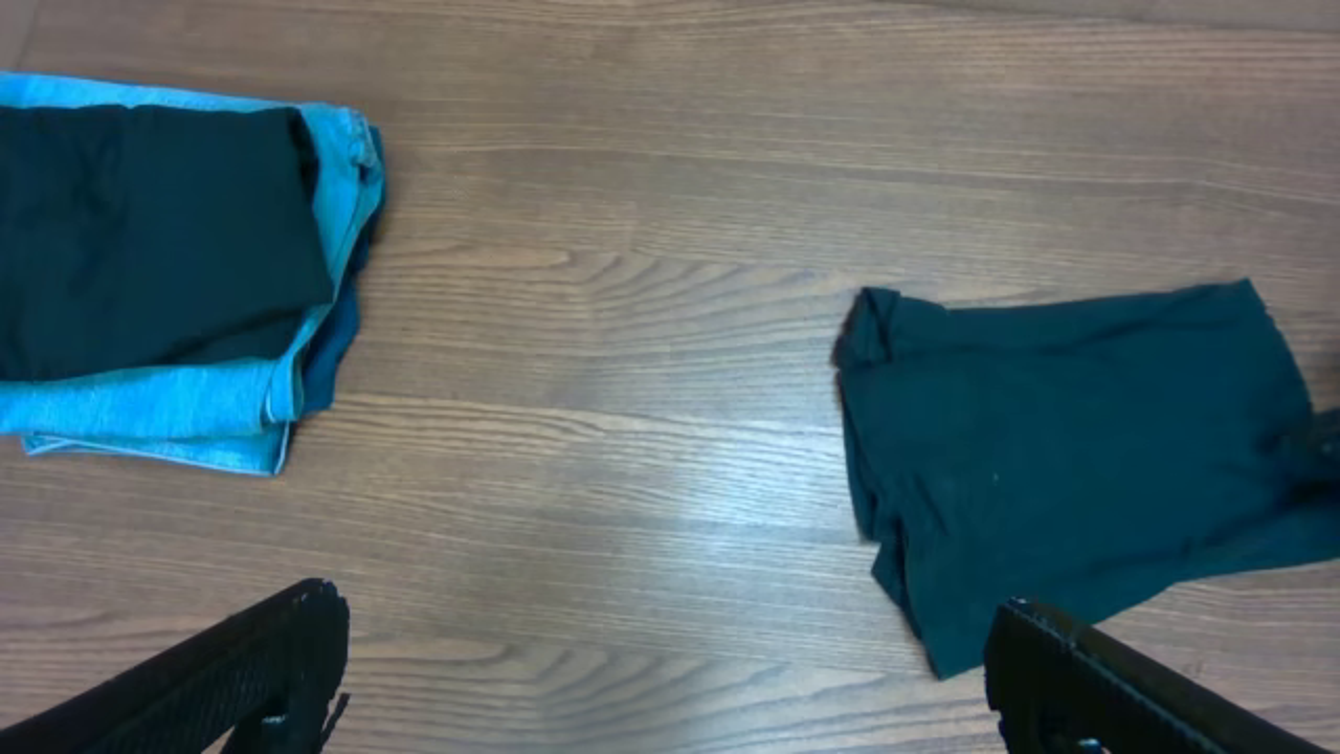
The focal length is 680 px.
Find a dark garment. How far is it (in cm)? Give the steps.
Pixel: (164, 264)
Endpoints: (166, 107), (166, 363)
Size in the image = 363 - 107 = 256 px
Actual size ≈ 15.6 cm
Distance = focal length × actual size / size in the image = 680 × 15.6 / 256 = 41.4 cm
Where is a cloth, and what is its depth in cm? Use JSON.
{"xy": [132, 411], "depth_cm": 42.4}
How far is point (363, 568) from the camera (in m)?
0.47
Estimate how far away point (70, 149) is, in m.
0.41
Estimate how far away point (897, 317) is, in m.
0.49
